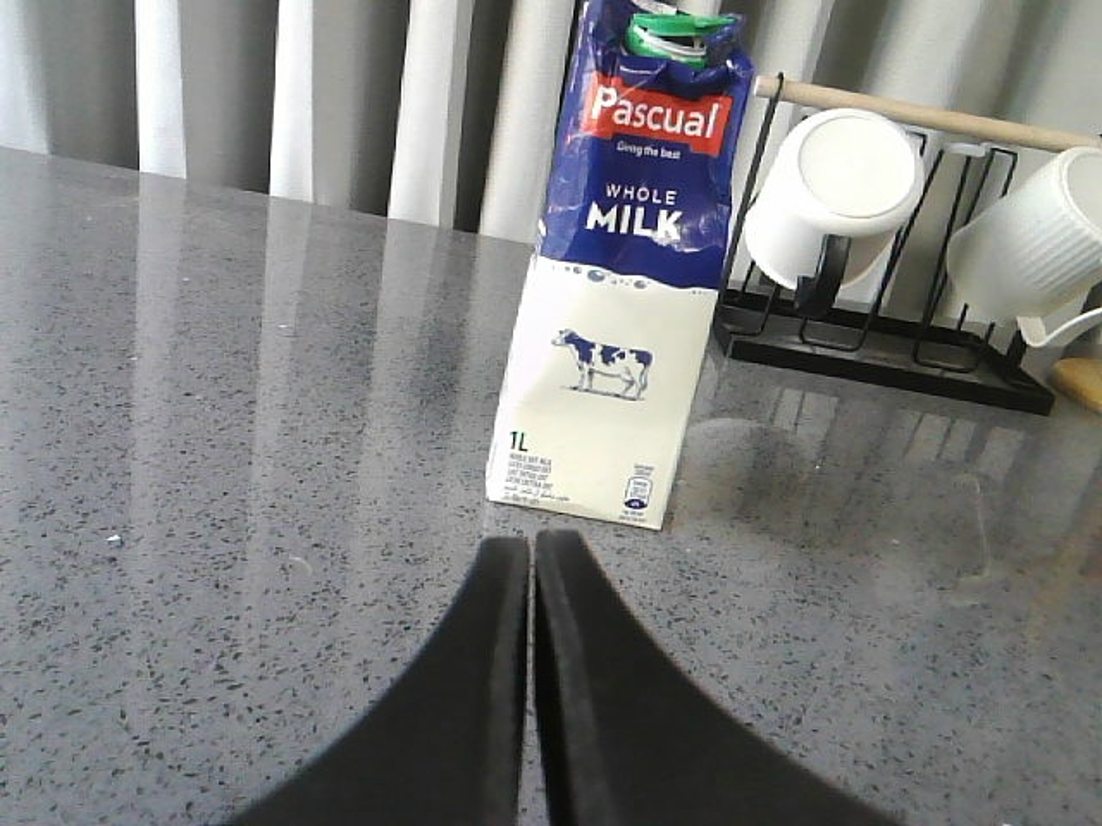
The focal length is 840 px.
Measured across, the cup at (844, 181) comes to 3.3 inches.
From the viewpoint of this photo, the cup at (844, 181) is 19.9 inches away.
